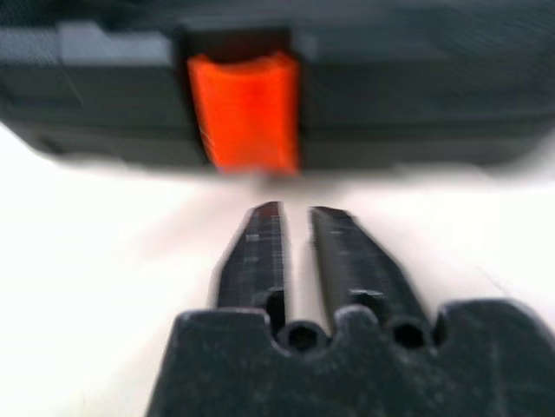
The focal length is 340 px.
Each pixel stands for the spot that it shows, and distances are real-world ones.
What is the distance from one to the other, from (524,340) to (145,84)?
0.322ft

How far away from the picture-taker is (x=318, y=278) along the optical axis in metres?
0.101

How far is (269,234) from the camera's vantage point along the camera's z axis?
83mm

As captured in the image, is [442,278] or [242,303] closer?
[242,303]

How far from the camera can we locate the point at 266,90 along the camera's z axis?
0.270 ft

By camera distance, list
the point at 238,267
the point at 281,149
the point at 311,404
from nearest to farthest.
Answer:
the point at 311,404 < the point at 238,267 < the point at 281,149

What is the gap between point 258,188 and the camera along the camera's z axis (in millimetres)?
127

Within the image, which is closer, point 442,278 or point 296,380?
point 296,380

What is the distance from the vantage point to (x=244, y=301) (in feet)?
0.207

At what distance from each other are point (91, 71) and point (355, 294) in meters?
0.086

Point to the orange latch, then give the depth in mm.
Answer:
[244, 111], 86 mm

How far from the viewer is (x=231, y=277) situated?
0.067 meters

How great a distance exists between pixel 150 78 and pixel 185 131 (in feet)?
0.059

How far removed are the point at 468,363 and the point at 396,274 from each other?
0.020 metres

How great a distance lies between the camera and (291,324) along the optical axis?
0.061 m

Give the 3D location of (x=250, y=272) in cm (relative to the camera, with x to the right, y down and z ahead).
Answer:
(-0.5, 1.2, 6.8)

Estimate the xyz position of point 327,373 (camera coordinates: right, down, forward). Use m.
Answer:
(0.008, 0.025, 0.053)

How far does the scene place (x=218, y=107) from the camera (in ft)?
0.283
